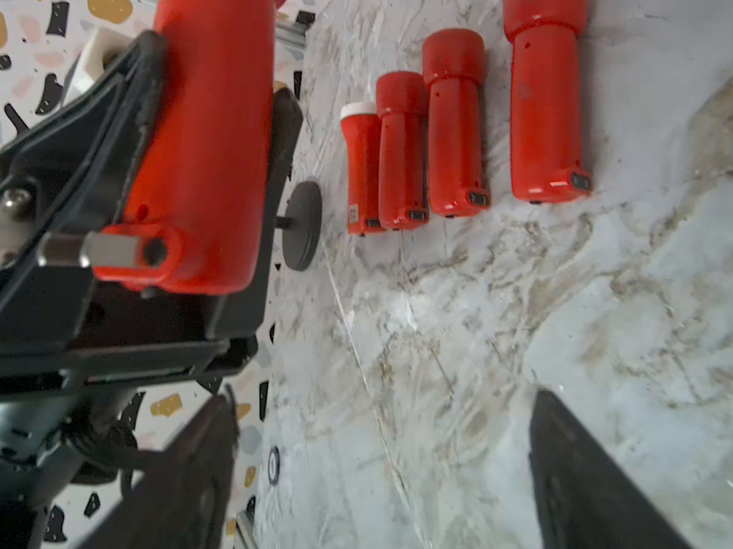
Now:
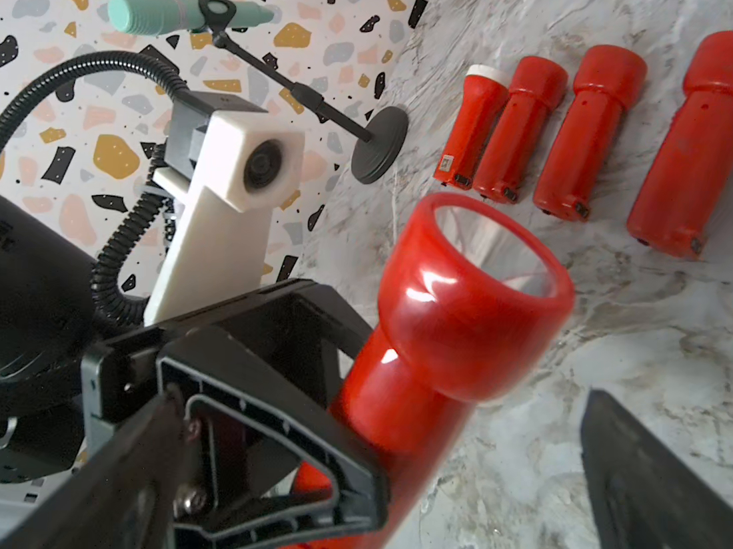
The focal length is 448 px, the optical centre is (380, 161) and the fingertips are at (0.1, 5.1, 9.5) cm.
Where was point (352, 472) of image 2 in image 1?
out of view
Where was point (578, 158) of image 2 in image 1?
[455, 148]
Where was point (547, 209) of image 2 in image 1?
[449, 213]
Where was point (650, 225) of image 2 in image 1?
[533, 181]
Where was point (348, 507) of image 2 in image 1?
out of view
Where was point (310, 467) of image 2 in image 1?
out of view
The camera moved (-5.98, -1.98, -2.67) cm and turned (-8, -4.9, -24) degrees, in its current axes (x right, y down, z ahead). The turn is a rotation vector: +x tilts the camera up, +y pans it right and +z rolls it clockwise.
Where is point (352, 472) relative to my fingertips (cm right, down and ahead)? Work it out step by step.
Match in image 1: out of view, so can't triangulate
Estimated depth ≈ 11.7 cm
Right of the camera ≈ -0.8 cm
Down from the camera ≈ 7.6 cm
Offset = (right, down, depth) - fingertips = (-0.8, 7.6, 11.7) - (0.1, 5.1, 9.5) = (-0.9, 2.5, 2.2) cm
Is that point where the fingertips would close? no
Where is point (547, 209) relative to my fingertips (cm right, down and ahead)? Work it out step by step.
Match in image 1: (449, 213)
Lens distortion: small
With the camera's turn undone = (449, 213) rotated by (8, 4.9, 24) degrees = (472, 184)
Parallax in x = 472 - 547 = -75 px
Pixels from centre = 472 - 380 = 92 px
Depth = (focal length * move right - pixels from centre * move ahead) / parallax = (448 * (-5.98) - 92 * (-2.67)) / (-75) = (-2679.04 - (-245.64)) / (-75) = -2433.4 / (-75) = 32.4 cm
Right of the camera ≈ 12.0 cm
Down from the camera ≈ 3.2 cm
Offset = (right, down, depth) - fingertips = (12.0, 3.2, 32.4) - (0.1, 5.1, 9.5) = (11.9, -1.9, 22.9) cm
Is that point where the fingertips would close? no
